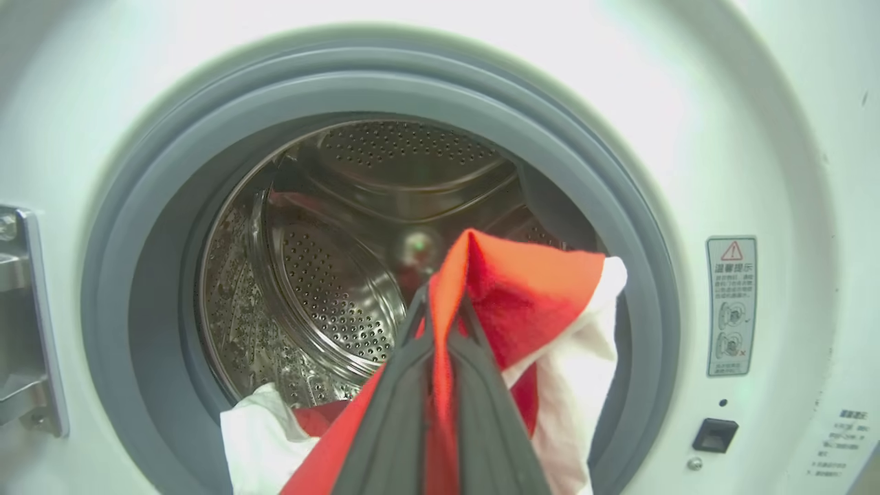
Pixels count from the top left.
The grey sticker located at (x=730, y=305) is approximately 2.2 cm in width.
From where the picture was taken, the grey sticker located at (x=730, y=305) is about 15.5 cm away.
